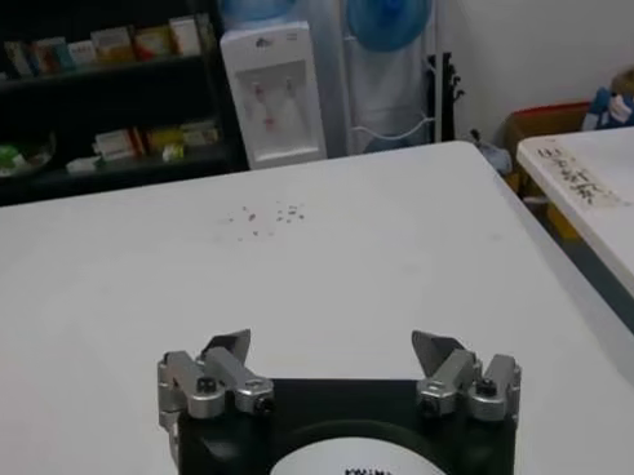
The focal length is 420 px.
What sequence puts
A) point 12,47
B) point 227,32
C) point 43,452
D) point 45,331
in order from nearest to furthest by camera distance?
point 43,452, point 45,331, point 227,32, point 12,47

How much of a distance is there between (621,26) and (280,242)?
1.98 metres

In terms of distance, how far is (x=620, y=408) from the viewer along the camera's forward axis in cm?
28.4

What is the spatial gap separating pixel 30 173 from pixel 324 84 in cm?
129.9

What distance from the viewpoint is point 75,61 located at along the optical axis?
1.65m

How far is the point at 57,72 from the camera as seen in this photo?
163.3cm

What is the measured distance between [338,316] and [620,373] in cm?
22.0

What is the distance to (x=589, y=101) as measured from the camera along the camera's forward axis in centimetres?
190.3

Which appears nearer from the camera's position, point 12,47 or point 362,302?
point 362,302

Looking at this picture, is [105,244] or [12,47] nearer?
[105,244]

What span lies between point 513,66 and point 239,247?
177.0cm

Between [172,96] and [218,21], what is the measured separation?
382mm

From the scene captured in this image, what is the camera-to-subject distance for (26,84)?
61.16 inches

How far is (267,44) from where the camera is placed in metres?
1.38

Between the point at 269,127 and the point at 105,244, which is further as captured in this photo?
the point at 269,127

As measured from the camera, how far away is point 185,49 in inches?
58.70

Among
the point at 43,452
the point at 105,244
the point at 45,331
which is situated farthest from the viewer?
the point at 105,244

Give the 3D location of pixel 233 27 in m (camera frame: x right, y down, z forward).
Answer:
(-0.293, -0.730, 1.465)

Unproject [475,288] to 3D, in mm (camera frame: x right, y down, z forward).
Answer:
(150, 48, 400)

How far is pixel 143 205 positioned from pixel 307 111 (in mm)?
995

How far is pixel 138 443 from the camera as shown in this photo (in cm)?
31.7

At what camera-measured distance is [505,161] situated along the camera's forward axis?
173.9cm

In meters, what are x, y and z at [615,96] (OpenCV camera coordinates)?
(1.153, -0.546, 1.635)
